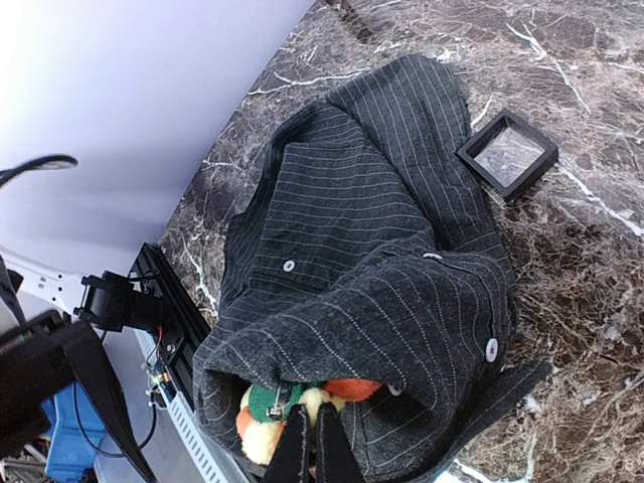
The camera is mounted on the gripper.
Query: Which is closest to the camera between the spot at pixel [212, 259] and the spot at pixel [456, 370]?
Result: the spot at pixel [456, 370]
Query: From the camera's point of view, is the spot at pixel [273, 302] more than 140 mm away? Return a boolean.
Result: True
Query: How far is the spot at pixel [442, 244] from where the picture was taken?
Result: Its depth is about 270 mm.
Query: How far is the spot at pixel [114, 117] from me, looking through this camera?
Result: It's 534 mm away.
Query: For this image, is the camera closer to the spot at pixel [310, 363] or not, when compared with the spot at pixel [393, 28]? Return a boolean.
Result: True
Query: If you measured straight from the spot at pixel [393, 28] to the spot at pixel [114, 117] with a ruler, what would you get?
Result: Straight line: 504 mm.
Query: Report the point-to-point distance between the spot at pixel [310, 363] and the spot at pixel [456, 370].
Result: 57 mm or so.
